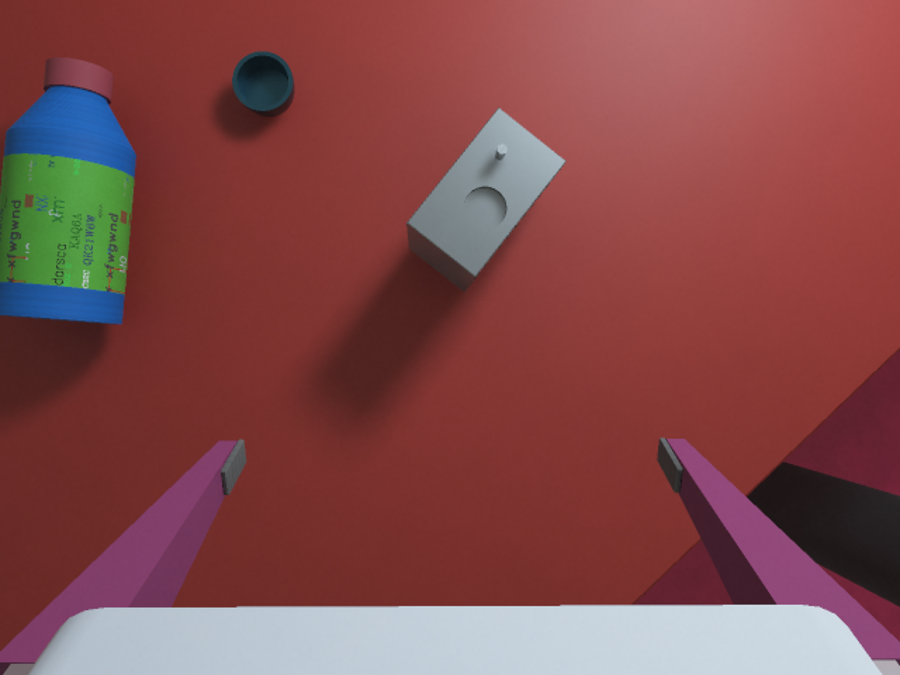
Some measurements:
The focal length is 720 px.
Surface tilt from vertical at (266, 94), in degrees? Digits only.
90
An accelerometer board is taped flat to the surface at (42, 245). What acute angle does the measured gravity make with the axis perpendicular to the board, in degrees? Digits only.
8
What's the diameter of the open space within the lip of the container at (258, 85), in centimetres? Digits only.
2.7
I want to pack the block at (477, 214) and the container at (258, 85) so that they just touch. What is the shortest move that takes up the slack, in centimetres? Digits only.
9.6
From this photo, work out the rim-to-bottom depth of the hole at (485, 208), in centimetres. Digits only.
0.3
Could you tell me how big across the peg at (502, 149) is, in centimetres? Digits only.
0.4
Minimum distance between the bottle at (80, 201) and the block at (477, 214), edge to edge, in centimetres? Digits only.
14.0
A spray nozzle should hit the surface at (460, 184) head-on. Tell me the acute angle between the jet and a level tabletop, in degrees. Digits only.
90
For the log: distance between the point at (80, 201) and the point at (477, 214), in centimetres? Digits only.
18.4
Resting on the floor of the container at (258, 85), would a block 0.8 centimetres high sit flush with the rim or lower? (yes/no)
yes
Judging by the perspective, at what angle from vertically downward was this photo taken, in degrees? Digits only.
3
